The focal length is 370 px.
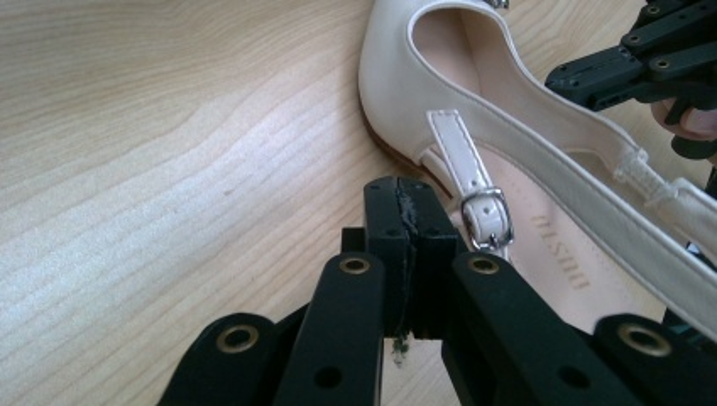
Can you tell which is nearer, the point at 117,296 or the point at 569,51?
the point at 117,296

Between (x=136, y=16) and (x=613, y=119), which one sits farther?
(x=613, y=119)

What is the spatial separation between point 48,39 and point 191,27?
1.98 inches

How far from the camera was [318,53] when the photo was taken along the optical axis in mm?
182

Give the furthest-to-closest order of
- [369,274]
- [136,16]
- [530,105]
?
[530,105] > [136,16] > [369,274]

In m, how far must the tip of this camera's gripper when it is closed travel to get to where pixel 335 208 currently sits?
0.053

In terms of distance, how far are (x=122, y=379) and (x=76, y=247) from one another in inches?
1.73

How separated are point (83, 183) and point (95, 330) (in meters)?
0.048

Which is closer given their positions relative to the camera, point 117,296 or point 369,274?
point 369,274

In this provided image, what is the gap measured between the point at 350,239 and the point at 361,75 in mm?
114

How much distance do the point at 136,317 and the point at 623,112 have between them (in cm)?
36.4

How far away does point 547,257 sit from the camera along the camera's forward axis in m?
0.209

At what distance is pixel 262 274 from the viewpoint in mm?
139

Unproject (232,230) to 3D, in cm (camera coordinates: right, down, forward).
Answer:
(-4.8, 1.0, 13.9)

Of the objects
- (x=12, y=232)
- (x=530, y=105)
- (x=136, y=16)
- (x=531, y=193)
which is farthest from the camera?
(x=531, y=193)

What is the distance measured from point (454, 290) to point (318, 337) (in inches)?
1.16

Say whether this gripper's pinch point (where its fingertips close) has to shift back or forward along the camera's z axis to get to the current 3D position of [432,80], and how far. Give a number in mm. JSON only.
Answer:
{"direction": "forward", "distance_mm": 31}

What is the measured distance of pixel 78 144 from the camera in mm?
125

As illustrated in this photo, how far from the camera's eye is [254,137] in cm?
15.4

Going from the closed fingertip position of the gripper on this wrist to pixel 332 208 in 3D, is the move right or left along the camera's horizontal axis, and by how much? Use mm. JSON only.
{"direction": "left", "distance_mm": 21}

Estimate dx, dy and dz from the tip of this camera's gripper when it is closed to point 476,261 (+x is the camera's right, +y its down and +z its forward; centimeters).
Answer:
(1.4, 1.0, -3.7)

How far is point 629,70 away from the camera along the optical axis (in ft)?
0.550

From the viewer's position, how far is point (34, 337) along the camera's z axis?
0.347 feet

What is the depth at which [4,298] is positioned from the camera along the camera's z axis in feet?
0.346

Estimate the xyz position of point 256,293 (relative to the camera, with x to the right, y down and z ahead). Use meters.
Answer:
(-0.038, 0.033, 0.136)

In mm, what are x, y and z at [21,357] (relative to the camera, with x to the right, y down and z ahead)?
(-96, 44, 103)

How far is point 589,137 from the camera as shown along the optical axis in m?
0.153
